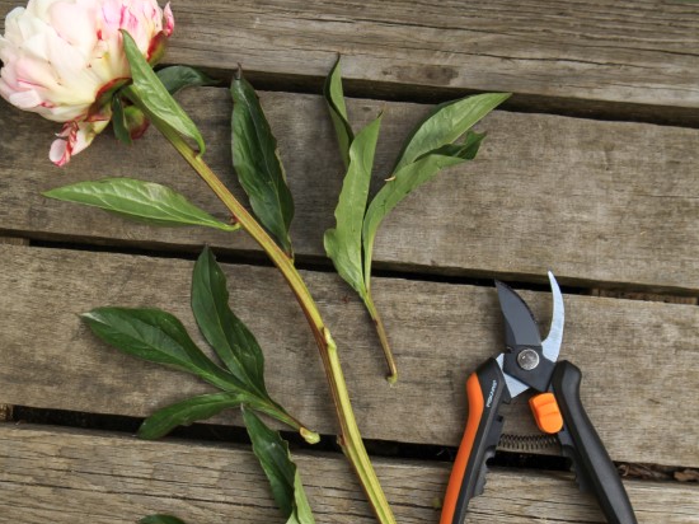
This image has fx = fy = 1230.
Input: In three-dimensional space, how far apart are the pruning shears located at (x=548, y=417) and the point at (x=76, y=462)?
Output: 30.2 cm.
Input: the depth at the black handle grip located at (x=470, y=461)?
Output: 76.6 cm.
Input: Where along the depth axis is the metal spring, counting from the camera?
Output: 77.7 cm.
